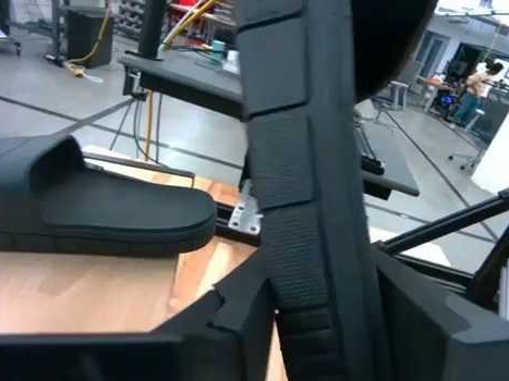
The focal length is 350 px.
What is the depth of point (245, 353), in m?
0.061
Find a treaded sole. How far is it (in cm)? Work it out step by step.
Location: (294, 33)
Edge pixels: (258, 200), (362, 189)
Size in the image = √((362 - 258)² + (200 - 189)²) = 105 px
Real size ≈ 2.4 cm
Distance = focal length × real size / size in the image = 350 × 2.4 / 105 = 8.0 cm
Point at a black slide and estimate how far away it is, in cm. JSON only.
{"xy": [25, 201], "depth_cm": 21.9}
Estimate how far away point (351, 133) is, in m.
0.077
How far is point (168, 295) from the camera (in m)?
0.250
